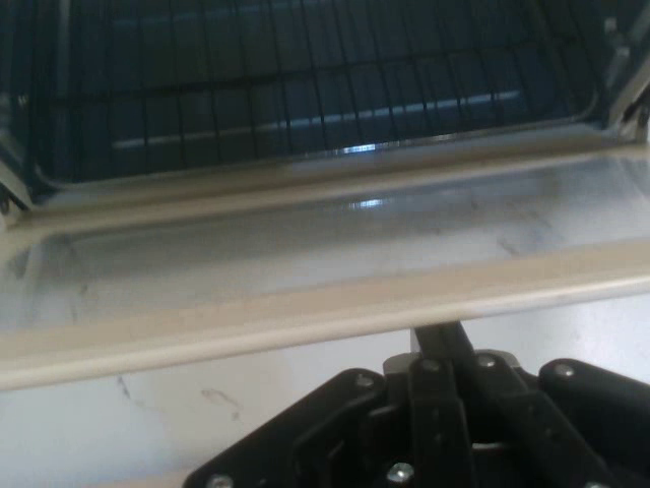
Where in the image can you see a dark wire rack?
(305, 93)

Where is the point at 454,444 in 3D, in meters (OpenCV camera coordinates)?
(0.021, 0.033, 0.102)

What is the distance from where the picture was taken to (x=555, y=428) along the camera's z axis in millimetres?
105

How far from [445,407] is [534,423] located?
16mm

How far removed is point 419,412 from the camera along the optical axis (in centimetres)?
11.2

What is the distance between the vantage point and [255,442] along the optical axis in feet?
0.365

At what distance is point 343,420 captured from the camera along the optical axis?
0.122 m

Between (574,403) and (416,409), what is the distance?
4.0 centimetres

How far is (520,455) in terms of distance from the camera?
10.7 cm

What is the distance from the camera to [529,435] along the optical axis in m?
0.104

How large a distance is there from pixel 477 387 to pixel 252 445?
4.8 cm

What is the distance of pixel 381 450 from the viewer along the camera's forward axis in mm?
132

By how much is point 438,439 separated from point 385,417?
0.087ft

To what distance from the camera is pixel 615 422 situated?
0.414 feet

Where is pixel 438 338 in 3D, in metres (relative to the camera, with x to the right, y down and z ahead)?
(0.029, 0.024, 0.158)
